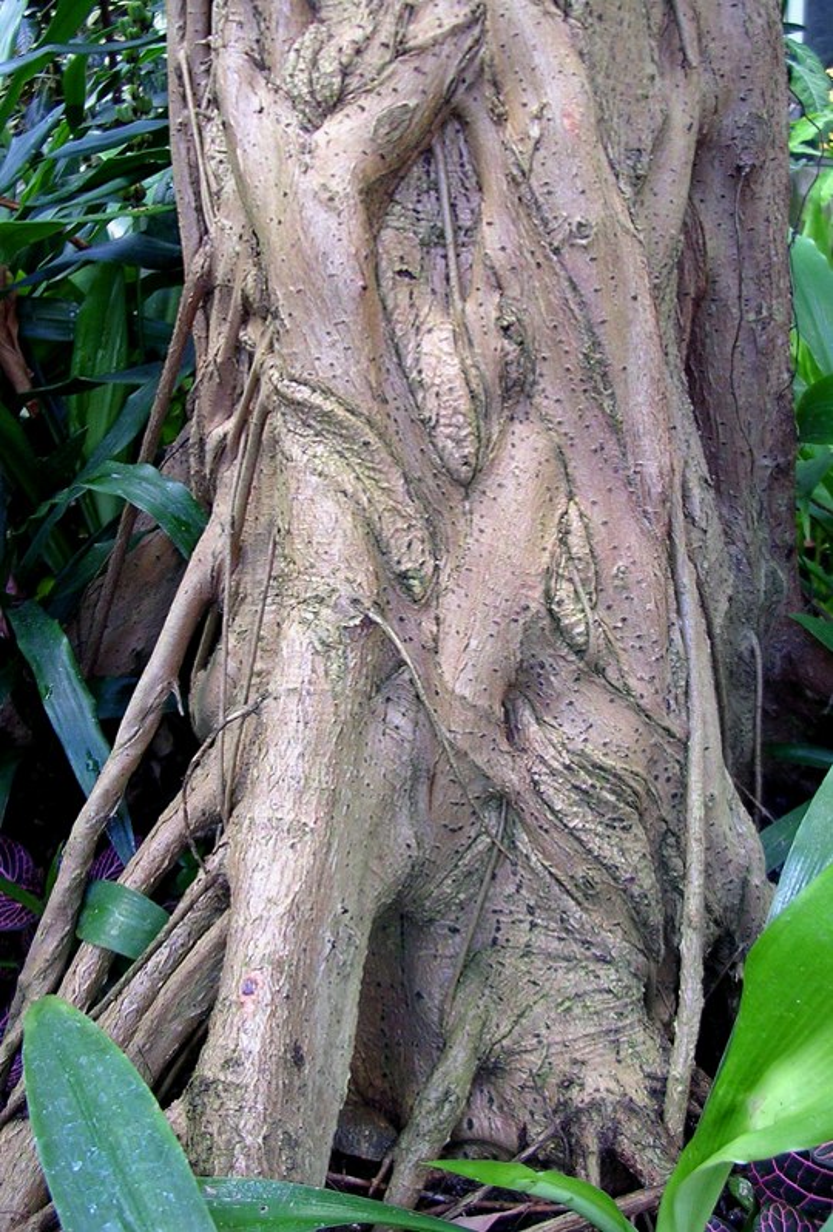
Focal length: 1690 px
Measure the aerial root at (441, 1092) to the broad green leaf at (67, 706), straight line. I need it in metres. The distance is about 0.421 m.
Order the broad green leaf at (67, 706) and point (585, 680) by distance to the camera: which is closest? That's point (585, 680).
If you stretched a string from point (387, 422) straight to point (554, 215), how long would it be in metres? Best guess: 0.167 m.
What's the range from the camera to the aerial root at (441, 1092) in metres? It's roughly 1.058 m from the lens.
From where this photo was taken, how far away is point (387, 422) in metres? 1.071 m or so.
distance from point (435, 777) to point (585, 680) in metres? ~0.115 m
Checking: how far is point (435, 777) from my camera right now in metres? It's about 1.081 m away.
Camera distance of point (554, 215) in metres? Around 1.067 m.
